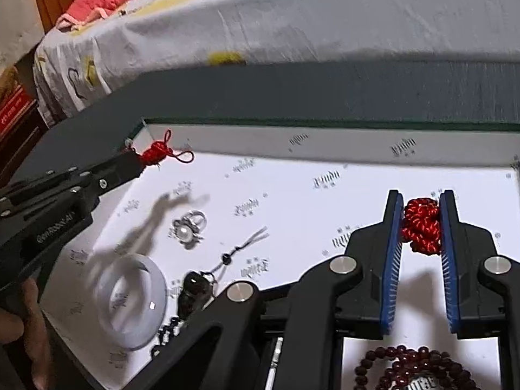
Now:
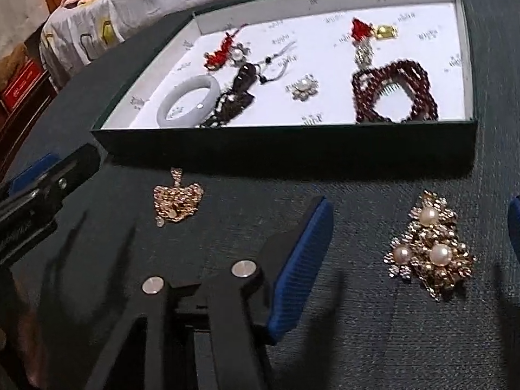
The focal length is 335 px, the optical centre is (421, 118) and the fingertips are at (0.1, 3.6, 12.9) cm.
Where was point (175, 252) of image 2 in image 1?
out of view
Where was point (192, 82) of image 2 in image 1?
[134, 260]
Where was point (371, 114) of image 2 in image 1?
out of view
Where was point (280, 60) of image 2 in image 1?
[244, 264]
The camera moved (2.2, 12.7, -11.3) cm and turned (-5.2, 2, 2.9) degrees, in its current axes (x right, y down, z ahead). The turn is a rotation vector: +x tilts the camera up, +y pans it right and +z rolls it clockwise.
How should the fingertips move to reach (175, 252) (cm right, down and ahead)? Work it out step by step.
Match in image 1: out of view, so can't triangulate
Estimated depth ≈ 14.9 cm
Right of the camera ≈ -14.8 cm
Down from the camera ≈ 8.1 cm
Offset = (right, down, depth) - fingertips = (-14.8, 8.1, 14.9) - (0.1, 3.6, 12.9) = (-14.9, 4.5, 2.0) cm
Would closing now pinch that exact spot? no
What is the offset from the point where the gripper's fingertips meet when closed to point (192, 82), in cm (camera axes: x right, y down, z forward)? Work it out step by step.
Match in image 1: (134, 260)
Lens distortion: too large to triangulate
Estimated depth ≈ 26.4 cm
Right of the camera ≈ -21.9 cm
Down from the camera ≈ -3.5 cm
Offset = (right, down, depth) - fingertips = (-21.9, -3.5, 26.4) - (0.1, 3.6, 12.9) = (-22.0, -7.1, 13.5) cm
Would closing now pinch that exact spot? no
